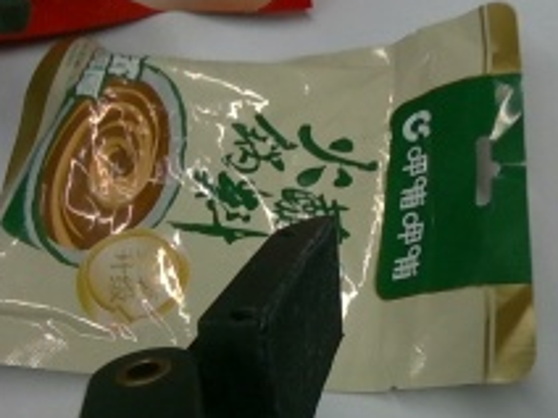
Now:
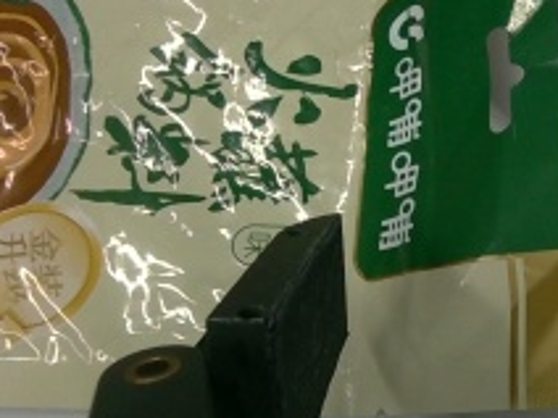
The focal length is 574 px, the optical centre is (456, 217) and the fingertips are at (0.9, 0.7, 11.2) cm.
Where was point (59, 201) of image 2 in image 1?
[158, 228]
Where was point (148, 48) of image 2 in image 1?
[229, 123]
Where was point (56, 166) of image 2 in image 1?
[155, 203]
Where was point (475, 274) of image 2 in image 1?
[461, 298]
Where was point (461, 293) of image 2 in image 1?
[451, 310]
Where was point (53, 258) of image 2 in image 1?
[153, 270]
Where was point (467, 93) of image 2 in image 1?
[460, 177]
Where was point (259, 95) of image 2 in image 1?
[309, 164]
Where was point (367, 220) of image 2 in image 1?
[384, 259]
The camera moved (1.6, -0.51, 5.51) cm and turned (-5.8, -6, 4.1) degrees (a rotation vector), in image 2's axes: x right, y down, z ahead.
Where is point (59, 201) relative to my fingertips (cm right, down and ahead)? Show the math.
Match in image 1: (158, 228)
Lens distortion: small
With the camera's turn undone = (158, 228) rotated by (5.8, 6, -4.1) degrees = (230, 189)
Parallax in x = 230 − 59 = 171 px
Pixels from centre = 230 − 456 = -226 px
Depth = (focal length × move right − pixels from centre × move ahead) ÷ parallax = (574 × 1.6 − (-226) × 5.51) ÷ 171 = (918.4 − (-1245.26)) ÷ 171 = 2163.66 ÷ 171 = 12.7 cm
Right of the camera = (x − centre x) × depth ÷ focal length = (59 − 456) × 12.7 ÷ 574 = -8.8 cm
Down from the camera = (y − centre y) × depth ÷ focal length = (201 − 217) × 12.7 ÷ 574 = -0.4 cm
Offset = (right, down, depth) − fingertips = (-8.8, -0.4, 12.7) − (0.9, 0.7, 11.2) = (-9.7, -1.1, 1.5) cm
If I closed now, would that point be between the fingertips? no
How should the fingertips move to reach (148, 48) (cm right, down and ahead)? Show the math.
Match in image 1: (229, 123)
Lens distortion: small
With the camera's turn undone = (229, 123) rotated by (5.8, 6, -4.1) degrees = (284, 81)
Parallax in x = 284 − 148 = 136 px
Pixels from centre = 284 − 456 = -172 px
Depth = (focal length × move right − pixels from centre × move ahead) ÷ parallax = (574 × 1.6 − (-172) × 5.51) ÷ 136 = (918.4 − (-947.72)) ÷ 136 = 1866.12 ÷ 136 = 13.7 cm
Right of the camera = (x − centre x) × depth ÷ focal length = (148 − 456) × 13.7 ÷ 574 = -7.4 cm
Down from the camera = (y − centre y) × depth ÷ focal length = (48 − 217) × 13.7 ÷ 574 = -4.0 cm
Offset = (right, down, depth) − fingertips = (-7.4, -4.0, 13.7) − (0.9, 0.7, 11.2) = (-8.3, -4.7, 2.5) cm
If I closed now, would that point be between the fingertips? no
